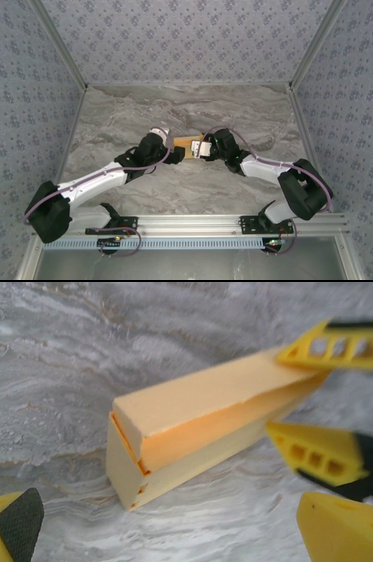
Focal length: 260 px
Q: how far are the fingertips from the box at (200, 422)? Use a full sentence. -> Right now, the box at (200, 422) is 51mm from the gripper tips.
